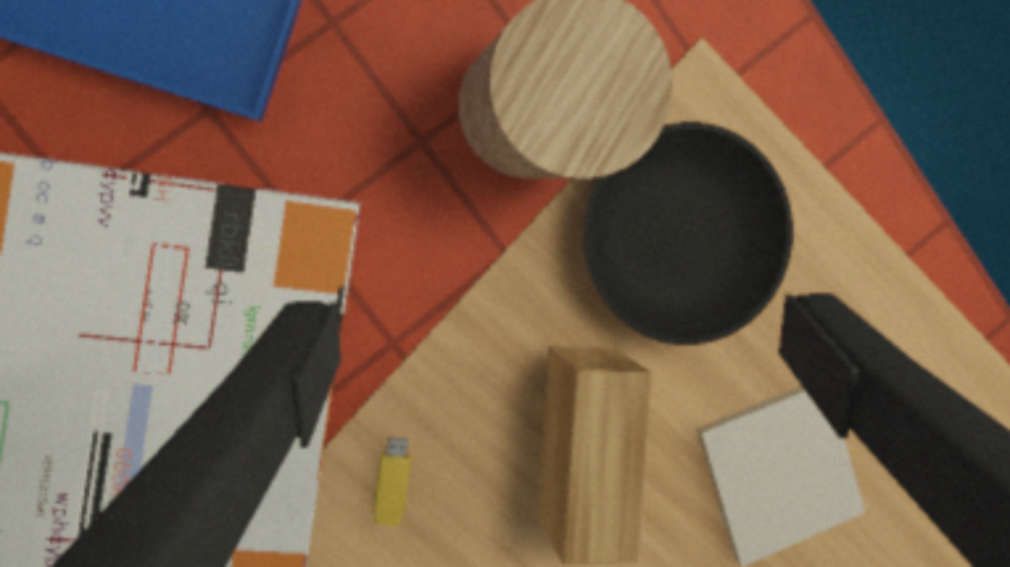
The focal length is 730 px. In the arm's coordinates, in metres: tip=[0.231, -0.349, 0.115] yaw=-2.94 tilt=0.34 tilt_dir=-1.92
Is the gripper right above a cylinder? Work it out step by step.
Cylinder: at (568, 88)
Spot straight below the gripper: (442, 238)
Offset right in the image ≈ 0.033 m
Offset up in the image ≈ 0.053 m
Image right, in the arm's axes = (cos(yaw), sin(yaw)) = (cos(-2.94), sin(-2.94)) = (-0.980, -0.200)
Image up, in the arm's axes = (-sin(yaw), cos(yaw)) = (0.200, -0.980)
Move = offset right × image right + offset up × image up = 0.033 × (-0.980, -0.200) + 0.053 × (0.200, -0.980) = (-0.022, -0.059) m
Goal = tip + move = (0.231, -0.349) + (-0.022, -0.059) = (0.209, -0.408) m
Length of the move = √((-0.022)² + (-0.059)²) = 0.063 m
Lined up (within 0.02 m)? 0.063 ≥ 0.02, so no
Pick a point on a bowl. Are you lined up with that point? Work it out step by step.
Bowl: at (689, 236)
Spot straight below the gripper: (442, 238)
Offset right in the image ≈ 0.108 m
Offset up in the image ≈ -0.002 m
Image right, in the arm's axes = (cos(yaw), sin(yaw)) = (cos(-2.94), sin(-2.94)) = (-0.980, -0.200)
Image up, in the arm's axes = (-sin(yaw), cos(yaw)) = (0.200, -0.980)
Move = offset right × image right + offset up × image up = 0.108 × (-0.980, -0.200) + (-0.002) × (0.200, -0.980) = (-0.106, -0.020) m
Goal = tip + move = (0.231, -0.349) + (-0.106, -0.020) = (0.125, -0.369) m
Length of the move = √((-0.106)² + (-0.020)²) = 0.108 m
Lined up (within 0.02 m)? 0.108 ≥ 0.02, so no
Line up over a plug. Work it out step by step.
Plug: at (391, 483)
Spot straight below the gripper: (442, 238)
Offset right in the image ≈ -0.023 m
Offset up in the image ≈ -0.097 m
Image right, in the arm's axes = (cos(yaw), sin(yaw)) = (cos(-2.94), sin(-2.94)) = (-0.980, -0.200)
Image up, in the arm's axes = (-sin(yaw), cos(yaw)) = (0.200, -0.980)
Move = offset right × image right + offset up × image up = -0.023 × (-0.980, -0.200) + (-0.097) × (0.200, -0.980) = (0.003, 0.100) m
Goal = tip + move = (0.231, -0.349) + (0.003, 0.100) = (0.234, -0.249) m
Length of the move = √(0.003² + 0.100²) = 0.100 m
Already lined up (within 0.02 m)? 0.100 ≥ 0.02, so no
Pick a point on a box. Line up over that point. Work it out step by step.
Box: at (1, 436)
Spot straight below the gripper: (442, 238)
Offset right in the image ≈ -0.158 m
Offset up in the image ≈ -0.062 m
Image right, in the arm's axes = (cos(yaw), sin(yaw)) = (cos(-2.94), sin(-2.94)) = (-0.980, -0.200)
Image up, in the arm's axes = (-sin(yaw), cos(yaw)) = (0.200, -0.980)
Move = offset right × image right + offset up × image up = -0.158 × (-0.980, -0.200) + (-0.062) × (0.200, -0.980) = (0.142, 0.092) m
Goal = tip + move = (0.231, -0.349) + (0.142, 0.092) = (0.373, -0.257) m
Length of the move = √(0.142² + 0.092²) = 0.169 m
Already lined up (within 0.02 m)? 0.169 ≥ 0.02, so no
